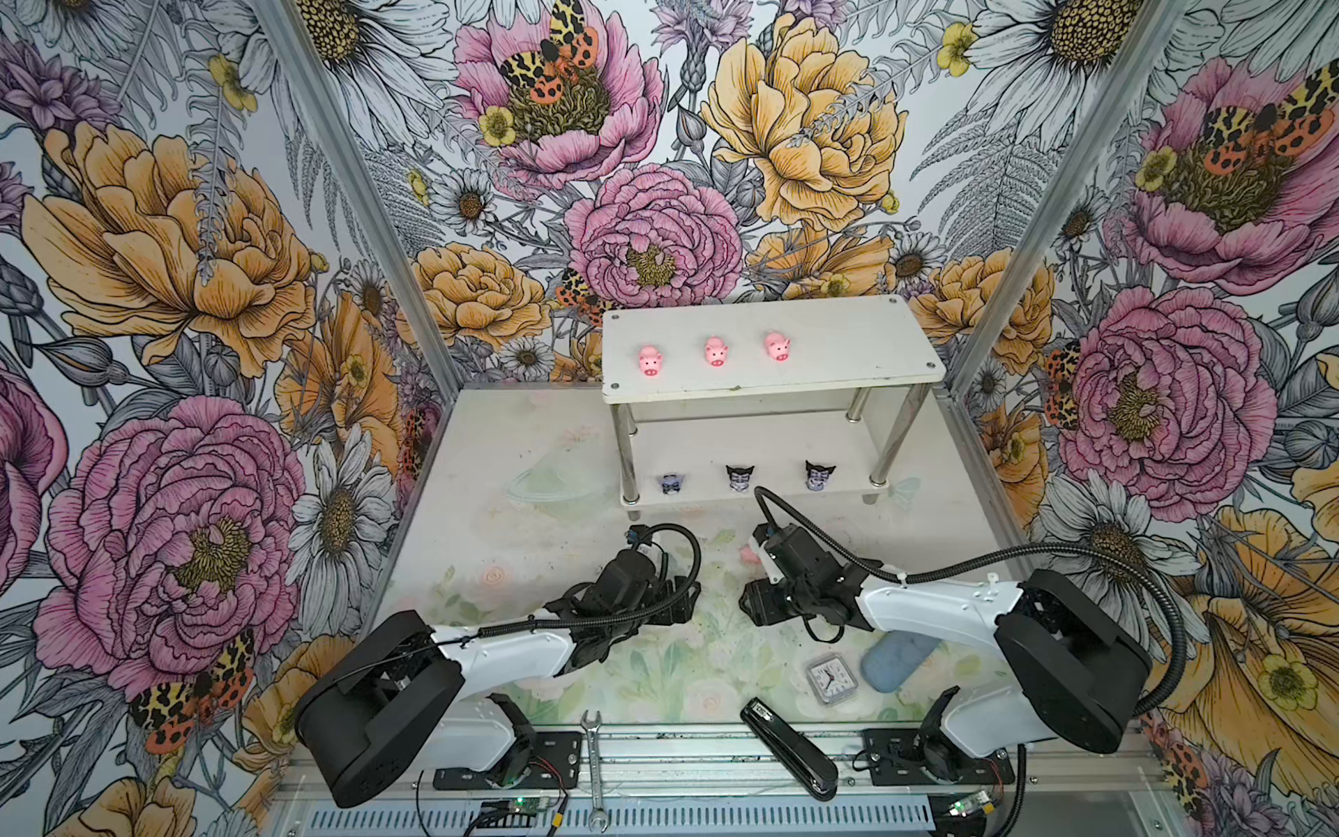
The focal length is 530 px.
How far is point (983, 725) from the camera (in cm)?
58.8
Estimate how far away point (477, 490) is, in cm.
104.0
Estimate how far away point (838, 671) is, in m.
0.816
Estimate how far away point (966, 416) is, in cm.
125.5
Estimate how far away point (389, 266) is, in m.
0.978
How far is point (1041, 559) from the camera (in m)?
1.007
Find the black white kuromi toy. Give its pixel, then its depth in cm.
(739, 477), 93.8 cm
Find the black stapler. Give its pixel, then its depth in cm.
(800, 759), 70.6 cm
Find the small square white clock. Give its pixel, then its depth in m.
(833, 680), 0.806 m
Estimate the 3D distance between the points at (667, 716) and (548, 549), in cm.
35.2
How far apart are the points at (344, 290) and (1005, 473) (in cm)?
130.1
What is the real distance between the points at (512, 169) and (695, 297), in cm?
40.5
